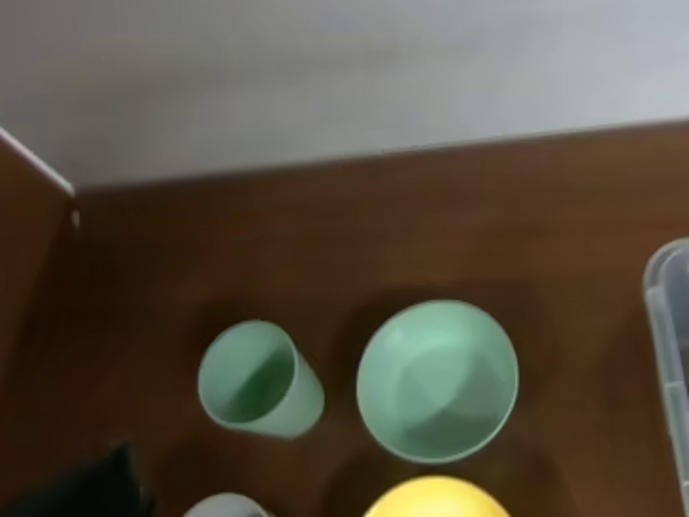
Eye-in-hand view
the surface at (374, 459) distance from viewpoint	48 cm
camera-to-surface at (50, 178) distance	73 cm
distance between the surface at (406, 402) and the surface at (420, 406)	1 cm
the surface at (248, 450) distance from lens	52 cm
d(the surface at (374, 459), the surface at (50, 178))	49 cm
